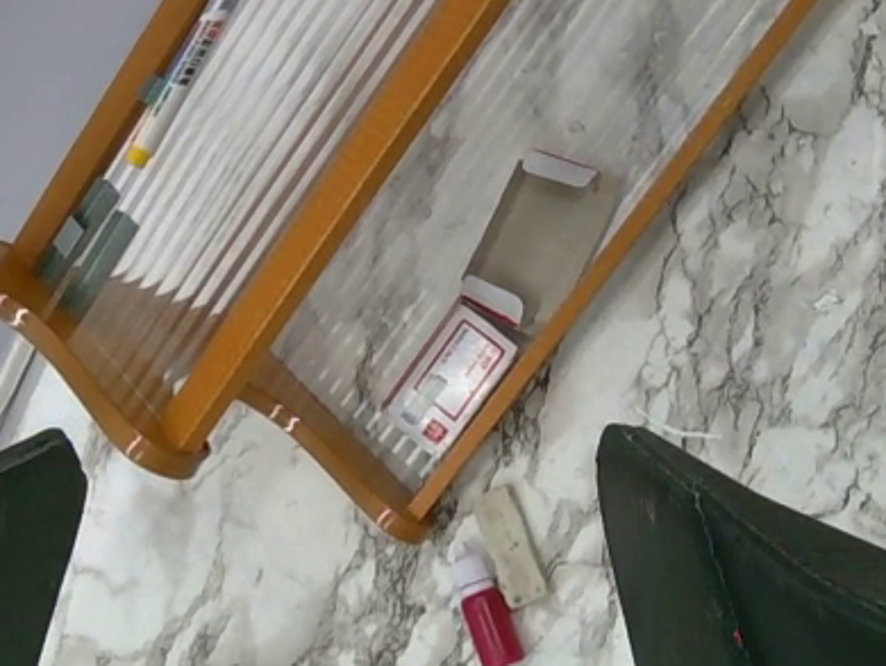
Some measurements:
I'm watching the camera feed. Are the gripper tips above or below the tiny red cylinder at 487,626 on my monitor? The gripper tips appear above the tiny red cylinder at 487,626 in the camera image.
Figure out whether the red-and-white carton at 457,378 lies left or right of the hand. Easy: right.
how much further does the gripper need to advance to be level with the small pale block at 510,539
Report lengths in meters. Approx. 0.110 m.
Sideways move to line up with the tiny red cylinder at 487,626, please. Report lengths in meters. Something like 0.056 m to the right.
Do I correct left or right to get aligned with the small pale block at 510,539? From what I can see, right.
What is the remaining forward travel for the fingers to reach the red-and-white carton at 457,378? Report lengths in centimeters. Around 17.7 cm forward.
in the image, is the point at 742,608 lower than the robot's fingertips Yes.
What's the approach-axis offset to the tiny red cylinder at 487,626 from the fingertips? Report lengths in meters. Something like 0.075 m.
